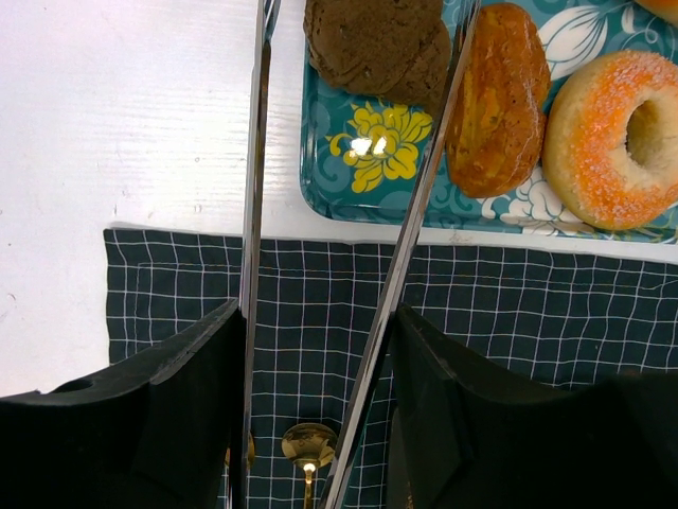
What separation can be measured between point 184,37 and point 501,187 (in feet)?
0.66

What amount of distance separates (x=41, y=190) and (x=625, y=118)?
1.095 feet

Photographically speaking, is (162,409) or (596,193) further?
(596,193)

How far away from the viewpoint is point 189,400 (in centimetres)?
9.1

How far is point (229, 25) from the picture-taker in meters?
0.23

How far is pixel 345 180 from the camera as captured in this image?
0.25 m

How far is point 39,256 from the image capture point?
10.11 inches

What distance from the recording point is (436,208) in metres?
0.26

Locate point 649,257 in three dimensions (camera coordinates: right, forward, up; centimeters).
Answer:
(21.2, 27.5, 0.3)

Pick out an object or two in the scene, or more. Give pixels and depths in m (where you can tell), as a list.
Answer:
- sugar-dusted orange ring doughnut (614, 138)
- glossy reddish-brown oval roll (498, 101): 0.219 m
- glossy teal tray (323, 159): 0.248 m
- bread (376, 42): 0.193 m

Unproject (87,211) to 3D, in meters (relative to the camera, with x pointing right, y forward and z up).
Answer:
(-0.152, 0.252, 0.030)

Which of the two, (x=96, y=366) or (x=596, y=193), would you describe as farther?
(x=96, y=366)

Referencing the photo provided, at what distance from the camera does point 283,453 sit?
0.953 ft

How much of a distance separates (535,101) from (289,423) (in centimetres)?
25.6

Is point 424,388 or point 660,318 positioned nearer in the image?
point 424,388

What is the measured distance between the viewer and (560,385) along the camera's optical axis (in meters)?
0.29

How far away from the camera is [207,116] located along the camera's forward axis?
0.795 ft

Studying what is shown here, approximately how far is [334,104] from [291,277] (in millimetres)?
108
